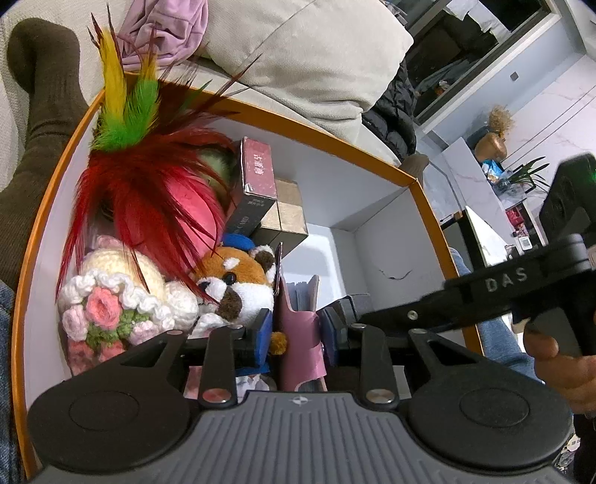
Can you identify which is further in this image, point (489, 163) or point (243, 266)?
point (489, 163)

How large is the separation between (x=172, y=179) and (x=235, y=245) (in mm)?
62

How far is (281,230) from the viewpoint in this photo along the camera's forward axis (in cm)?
20.9

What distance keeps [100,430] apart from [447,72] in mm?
3674

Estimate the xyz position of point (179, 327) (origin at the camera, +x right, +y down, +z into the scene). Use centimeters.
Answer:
(-5.9, 4.1, 12.6)

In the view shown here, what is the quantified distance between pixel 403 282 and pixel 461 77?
2879mm

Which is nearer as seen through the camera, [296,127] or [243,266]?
[243,266]

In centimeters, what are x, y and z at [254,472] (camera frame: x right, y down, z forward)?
(-0.8, 3.9, 3.6)

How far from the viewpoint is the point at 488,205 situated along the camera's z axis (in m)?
1.914

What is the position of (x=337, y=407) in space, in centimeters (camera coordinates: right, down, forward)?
(0.9, 3.7, 5.5)

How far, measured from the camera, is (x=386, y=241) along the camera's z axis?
0.997ft

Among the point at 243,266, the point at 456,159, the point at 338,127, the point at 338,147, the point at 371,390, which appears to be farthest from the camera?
the point at 456,159

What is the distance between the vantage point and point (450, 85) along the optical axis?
7.437 feet

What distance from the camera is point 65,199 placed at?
0.305 ft

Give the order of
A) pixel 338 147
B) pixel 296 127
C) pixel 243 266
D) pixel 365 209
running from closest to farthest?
pixel 243 266, pixel 296 127, pixel 338 147, pixel 365 209

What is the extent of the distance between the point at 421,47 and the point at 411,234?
11.043 ft

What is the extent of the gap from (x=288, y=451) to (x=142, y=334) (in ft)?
0.311

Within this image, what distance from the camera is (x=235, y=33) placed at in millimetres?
318

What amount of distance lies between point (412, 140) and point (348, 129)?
29.3cm

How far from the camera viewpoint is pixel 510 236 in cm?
170.8

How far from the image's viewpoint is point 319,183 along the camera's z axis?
0.258m

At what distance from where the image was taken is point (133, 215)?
12.8 cm

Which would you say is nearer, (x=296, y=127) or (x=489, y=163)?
(x=296, y=127)
